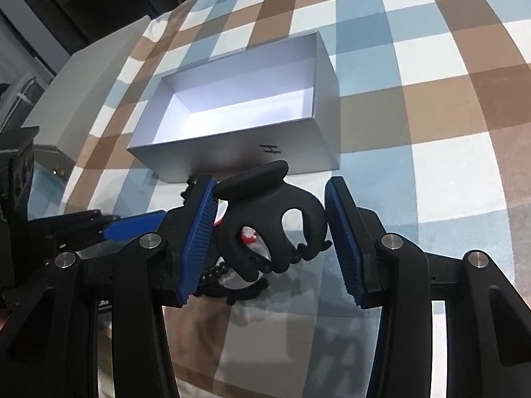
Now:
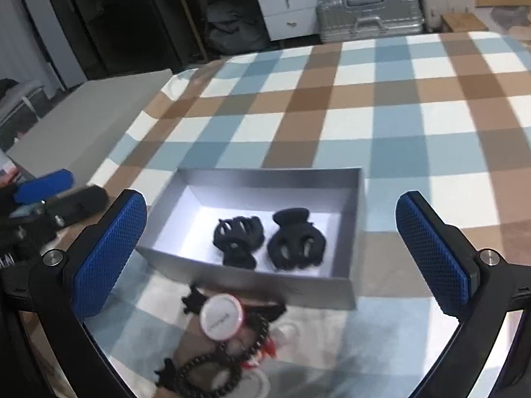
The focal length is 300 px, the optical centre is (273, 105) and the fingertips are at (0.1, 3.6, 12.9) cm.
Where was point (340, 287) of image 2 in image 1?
[312, 133]
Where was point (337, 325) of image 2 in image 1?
[322, 185]
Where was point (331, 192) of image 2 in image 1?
[298, 64]
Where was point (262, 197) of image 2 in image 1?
[239, 85]
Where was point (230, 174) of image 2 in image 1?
[206, 68]
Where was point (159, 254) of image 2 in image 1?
[153, 147]
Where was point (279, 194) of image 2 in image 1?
[253, 77]
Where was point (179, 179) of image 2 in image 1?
[165, 87]
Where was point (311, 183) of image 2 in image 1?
[279, 61]
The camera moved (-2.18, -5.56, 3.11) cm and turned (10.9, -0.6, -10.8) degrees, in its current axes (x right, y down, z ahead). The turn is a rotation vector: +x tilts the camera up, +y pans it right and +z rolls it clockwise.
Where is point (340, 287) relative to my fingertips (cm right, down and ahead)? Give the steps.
In image 1: (312, 133)
Lens distortion: too large to triangulate
Depth ≈ 15.7 cm
Right of the camera ≈ 4.2 cm
Down from the camera ≈ 11.2 cm
Offset = (right, down, depth) − fingertips = (4.2, 11.2, 15.7) − (0.1, 3.6, 12.9) = (4.1, 7.6, 2.8) cm
If I closed now, would that point be between the fingertips? no
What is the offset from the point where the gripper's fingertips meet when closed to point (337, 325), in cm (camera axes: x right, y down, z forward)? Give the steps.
In image 1: (322, 185)
Lens distortion: too large to triangulate
Depth ≈ 17.5 cm
Right of the camera ≈ 4.7 cm
Down from the camera ≈ 16.3 cm
Offset = (right, down, depth) − fingertips = (4.7, 16.3, 17.5) − (0.1, 3.6, 12.9) = (4.6, 12.7, 4.6) cm
If I closed now, would that point be between the fingertips? no
